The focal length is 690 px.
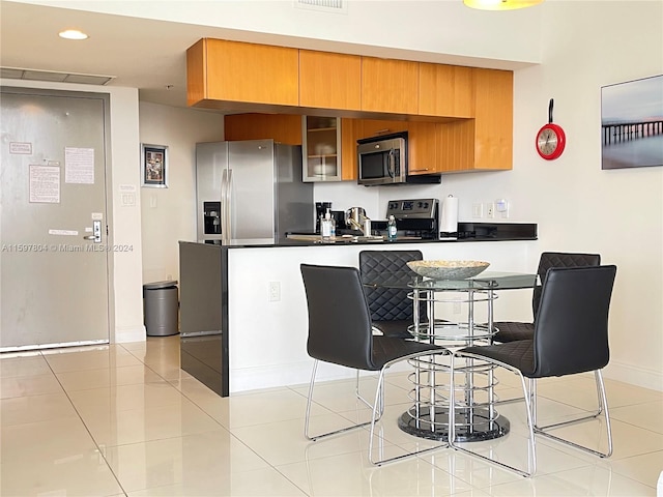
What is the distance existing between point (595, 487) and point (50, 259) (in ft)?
15.1

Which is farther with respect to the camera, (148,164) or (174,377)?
(148,164)

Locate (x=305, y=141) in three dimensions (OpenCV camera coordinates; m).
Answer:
(-0.27, -1.09, 7.06)

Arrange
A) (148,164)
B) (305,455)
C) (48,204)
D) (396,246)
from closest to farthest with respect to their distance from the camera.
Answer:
(305,455), (396,246), (48,204), (148,164)

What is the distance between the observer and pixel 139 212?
605 centimetres

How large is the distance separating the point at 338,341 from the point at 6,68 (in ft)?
11.9

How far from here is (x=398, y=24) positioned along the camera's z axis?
4.58 meters

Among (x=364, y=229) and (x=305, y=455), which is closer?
(x=305, y=455)

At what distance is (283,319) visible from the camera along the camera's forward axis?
446 cm

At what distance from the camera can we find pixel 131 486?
280 cm

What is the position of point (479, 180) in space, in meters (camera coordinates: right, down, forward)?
(1.23, -0.56, 5.77)

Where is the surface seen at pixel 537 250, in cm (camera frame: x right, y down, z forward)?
(154, 1, 520)

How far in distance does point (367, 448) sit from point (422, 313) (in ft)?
4.01

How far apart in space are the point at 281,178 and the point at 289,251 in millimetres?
2654

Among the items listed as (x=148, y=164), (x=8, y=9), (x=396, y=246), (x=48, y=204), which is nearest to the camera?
(x=8, y=9)

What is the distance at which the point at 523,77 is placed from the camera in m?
5.31

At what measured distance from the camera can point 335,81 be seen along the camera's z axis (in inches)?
186

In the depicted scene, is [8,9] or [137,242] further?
[137,242]

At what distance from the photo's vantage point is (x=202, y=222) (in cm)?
717

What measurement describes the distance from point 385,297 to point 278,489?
168cm

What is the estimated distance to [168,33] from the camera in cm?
416

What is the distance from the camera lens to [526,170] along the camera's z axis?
529 centimetres

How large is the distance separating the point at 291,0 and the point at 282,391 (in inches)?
94.6
